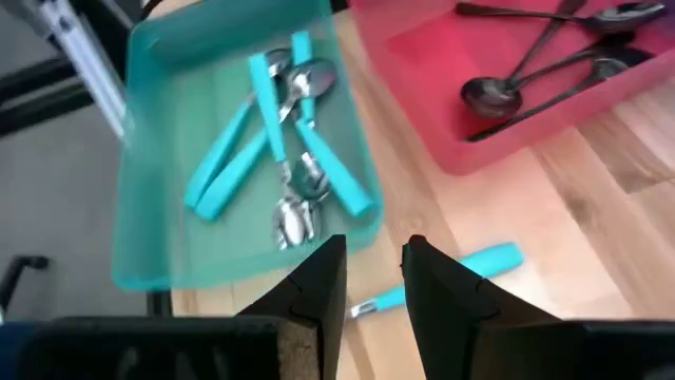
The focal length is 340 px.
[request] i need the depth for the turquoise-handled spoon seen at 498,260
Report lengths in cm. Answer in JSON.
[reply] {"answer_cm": 24.0}
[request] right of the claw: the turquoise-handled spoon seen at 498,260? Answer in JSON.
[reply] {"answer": true}
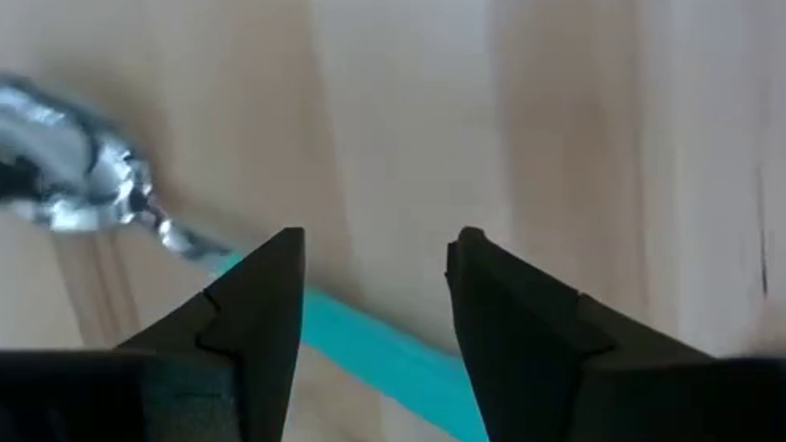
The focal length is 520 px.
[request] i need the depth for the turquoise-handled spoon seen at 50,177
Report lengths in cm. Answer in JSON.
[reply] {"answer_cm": 13.2}
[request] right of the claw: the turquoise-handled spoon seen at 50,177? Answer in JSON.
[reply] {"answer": false}
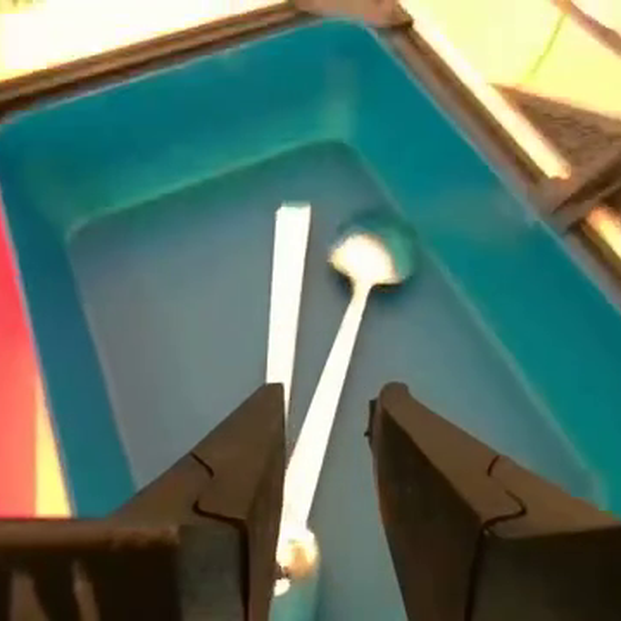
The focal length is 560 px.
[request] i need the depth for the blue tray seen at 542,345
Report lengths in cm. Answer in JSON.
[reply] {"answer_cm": 22.1}
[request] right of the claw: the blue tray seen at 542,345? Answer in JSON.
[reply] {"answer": true}
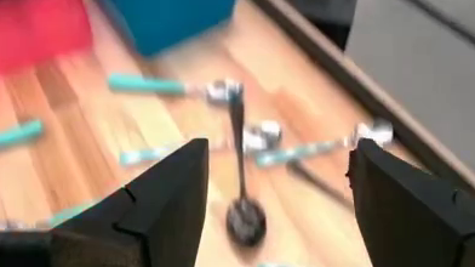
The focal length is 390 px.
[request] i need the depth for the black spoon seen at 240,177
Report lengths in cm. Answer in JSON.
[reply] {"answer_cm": 46.8}
